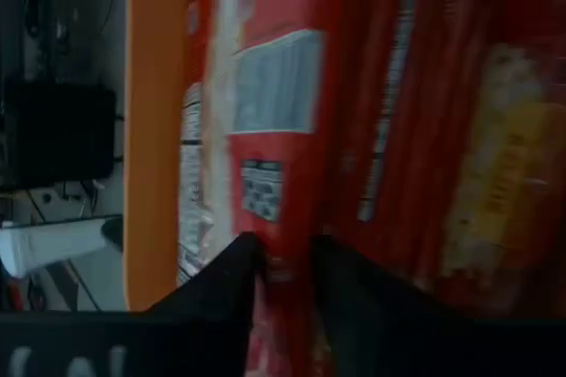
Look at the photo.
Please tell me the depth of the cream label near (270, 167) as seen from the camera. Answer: 4.0 inches or so.
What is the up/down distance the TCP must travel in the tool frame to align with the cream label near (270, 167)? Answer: Go 1.1 inches up.
